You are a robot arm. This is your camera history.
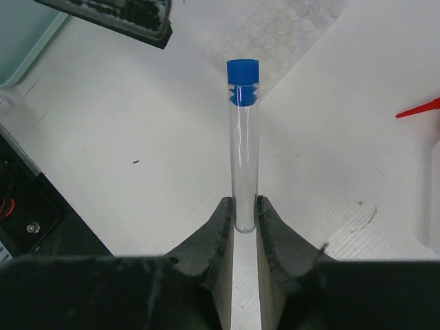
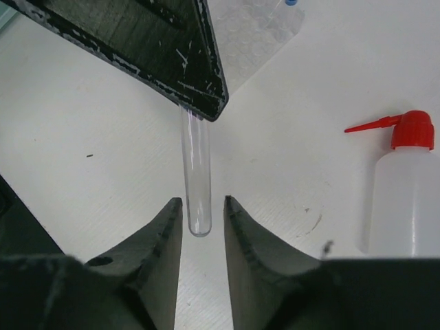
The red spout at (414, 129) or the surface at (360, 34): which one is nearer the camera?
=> The red spout at (414, 129).
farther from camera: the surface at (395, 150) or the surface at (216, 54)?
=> The surface at (395, 150).
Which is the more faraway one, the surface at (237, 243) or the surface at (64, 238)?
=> The surface at (64, 238).
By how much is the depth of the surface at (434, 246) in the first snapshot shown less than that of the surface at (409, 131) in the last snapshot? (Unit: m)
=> 0.047 meters.
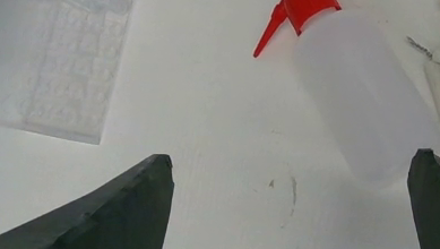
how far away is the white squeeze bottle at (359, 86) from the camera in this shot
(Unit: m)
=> About 0.280 meters.
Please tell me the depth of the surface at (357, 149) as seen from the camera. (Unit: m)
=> About 0.277 meters.
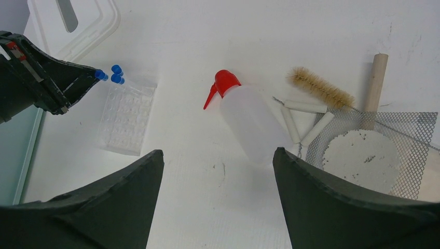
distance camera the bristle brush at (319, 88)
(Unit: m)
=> About 0.299 meters.
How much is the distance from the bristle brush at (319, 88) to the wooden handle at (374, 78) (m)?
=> About 0.062 meters.
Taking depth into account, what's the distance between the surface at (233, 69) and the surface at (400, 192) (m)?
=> About 0.266 meters.
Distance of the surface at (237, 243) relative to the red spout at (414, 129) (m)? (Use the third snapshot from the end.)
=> About 0.267 meters.
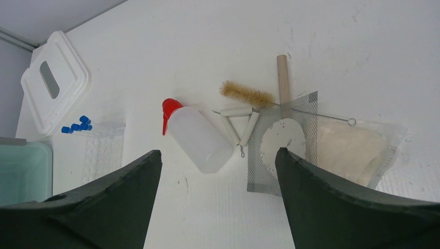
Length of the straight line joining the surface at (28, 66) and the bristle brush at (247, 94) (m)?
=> About 0.806 meters.
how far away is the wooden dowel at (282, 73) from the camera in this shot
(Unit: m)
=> About 0.315 meters.
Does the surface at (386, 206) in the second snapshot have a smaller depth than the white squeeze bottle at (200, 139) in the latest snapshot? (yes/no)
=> Yes.
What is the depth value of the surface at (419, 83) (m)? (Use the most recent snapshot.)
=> About 0.270 meters.
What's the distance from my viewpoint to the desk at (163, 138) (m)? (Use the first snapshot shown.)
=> About 0.349 meters.
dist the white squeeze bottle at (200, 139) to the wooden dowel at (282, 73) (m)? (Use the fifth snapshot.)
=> About 0.151 meters.
